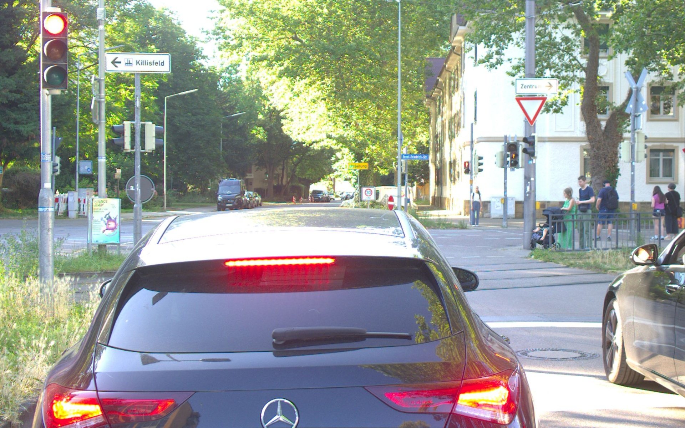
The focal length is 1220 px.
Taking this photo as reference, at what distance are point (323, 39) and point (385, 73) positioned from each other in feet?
14.1

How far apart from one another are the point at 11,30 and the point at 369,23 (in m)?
18.4

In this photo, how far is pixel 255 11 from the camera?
6436cm

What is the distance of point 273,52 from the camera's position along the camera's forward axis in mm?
67292

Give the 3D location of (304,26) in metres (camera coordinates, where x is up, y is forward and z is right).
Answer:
(9.49, 63.72, -1.86)

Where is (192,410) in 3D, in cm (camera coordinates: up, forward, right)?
(-59, 362, -44)

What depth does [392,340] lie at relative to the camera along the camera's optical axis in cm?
393

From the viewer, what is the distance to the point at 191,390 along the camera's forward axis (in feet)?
12.1

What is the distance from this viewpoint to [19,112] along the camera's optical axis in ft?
194

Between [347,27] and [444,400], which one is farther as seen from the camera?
[347,27]

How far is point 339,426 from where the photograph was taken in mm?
3603

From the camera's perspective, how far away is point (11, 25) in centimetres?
6218

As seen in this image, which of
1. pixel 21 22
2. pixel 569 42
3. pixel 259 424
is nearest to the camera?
pixel 259 424

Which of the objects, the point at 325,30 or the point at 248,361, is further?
the point at 325,30

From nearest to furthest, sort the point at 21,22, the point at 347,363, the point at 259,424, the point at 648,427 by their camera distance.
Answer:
the point at 259,424 → the point at 347,363 → the point at 648,427 → the point at 21,22

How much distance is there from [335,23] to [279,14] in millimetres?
5805

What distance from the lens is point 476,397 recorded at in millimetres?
3711

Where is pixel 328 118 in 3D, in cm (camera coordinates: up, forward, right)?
(545, 7382, -73)

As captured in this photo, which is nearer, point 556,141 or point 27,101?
point 556,141

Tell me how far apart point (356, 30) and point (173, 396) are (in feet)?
205

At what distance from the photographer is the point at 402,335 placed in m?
3.87

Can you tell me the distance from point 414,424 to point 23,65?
60.1 metres

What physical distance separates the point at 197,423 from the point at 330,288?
708 millimetres
